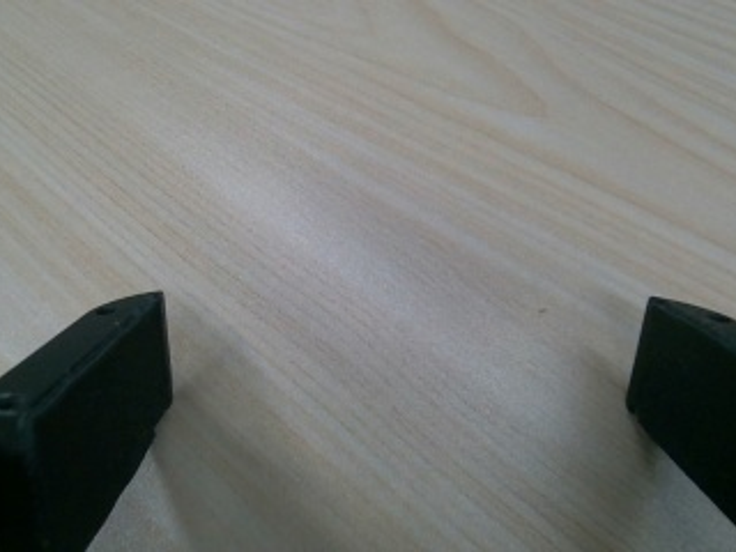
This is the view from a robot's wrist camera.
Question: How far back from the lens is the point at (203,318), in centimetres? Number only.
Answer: 10.8

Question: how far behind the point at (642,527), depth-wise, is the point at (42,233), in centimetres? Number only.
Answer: 2.5

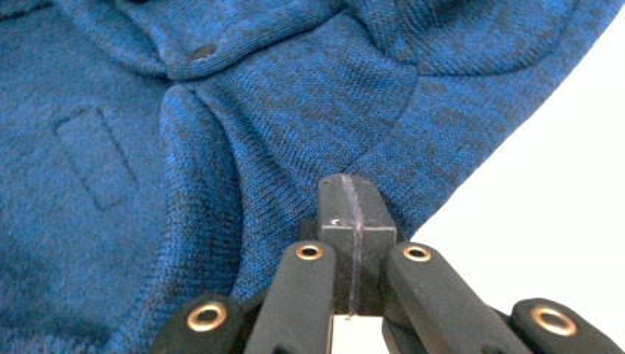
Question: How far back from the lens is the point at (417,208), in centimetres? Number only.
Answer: 9.9

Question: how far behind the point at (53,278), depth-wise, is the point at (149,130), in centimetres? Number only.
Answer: 2.9

